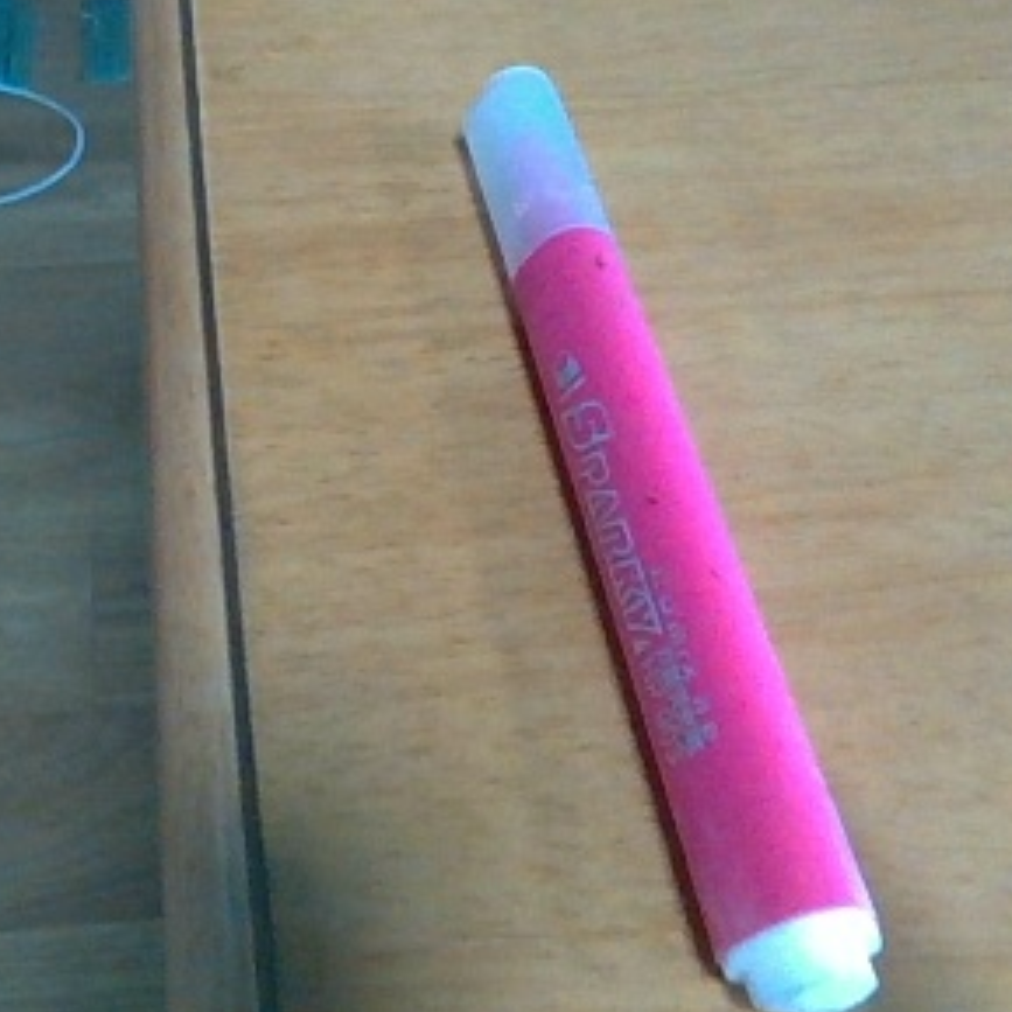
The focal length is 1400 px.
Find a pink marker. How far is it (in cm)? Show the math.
Location: (670, 565)
Edges: (593, 571), (725, 522)
Apparent span = sqrt((725 - 593)^2 + (571 - 522)^2) = 141 px
Actual span: about 1.6 cm
Distance = focal length * actual span / apparent span = 1400 * 1.6 / 141 = 15.9 cm
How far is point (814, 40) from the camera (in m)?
0.244
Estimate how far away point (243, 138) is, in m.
0.227
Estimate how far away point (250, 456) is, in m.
0.185
